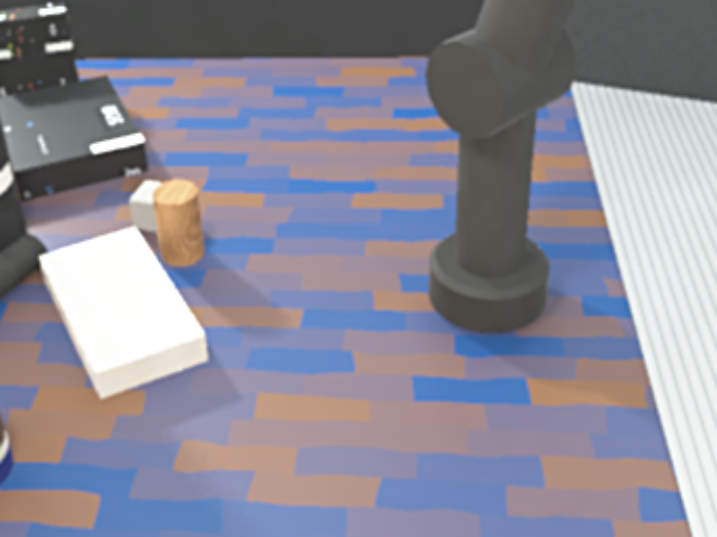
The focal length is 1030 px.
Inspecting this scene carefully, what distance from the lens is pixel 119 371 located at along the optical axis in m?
0.62

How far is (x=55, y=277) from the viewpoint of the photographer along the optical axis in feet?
2.26

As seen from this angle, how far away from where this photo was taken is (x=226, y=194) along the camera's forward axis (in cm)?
80.9

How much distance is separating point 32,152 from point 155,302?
0.23 m

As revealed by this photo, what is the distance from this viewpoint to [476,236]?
0.65 meters

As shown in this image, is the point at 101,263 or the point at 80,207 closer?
the point at 101,263

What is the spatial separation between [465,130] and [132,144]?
335mm

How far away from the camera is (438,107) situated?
602mm

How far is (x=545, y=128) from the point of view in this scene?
883mm

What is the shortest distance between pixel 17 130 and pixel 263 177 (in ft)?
0.70

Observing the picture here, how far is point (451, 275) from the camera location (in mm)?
663

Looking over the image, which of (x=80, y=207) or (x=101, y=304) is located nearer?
(x=101, y=304)

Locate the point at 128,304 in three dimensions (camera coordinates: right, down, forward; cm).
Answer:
(-15.0, 2.4, 66.4)

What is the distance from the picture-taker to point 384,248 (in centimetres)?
74.7

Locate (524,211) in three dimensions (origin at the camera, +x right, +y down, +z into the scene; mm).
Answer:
(101, -35, 640)

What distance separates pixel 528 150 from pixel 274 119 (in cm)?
34.7
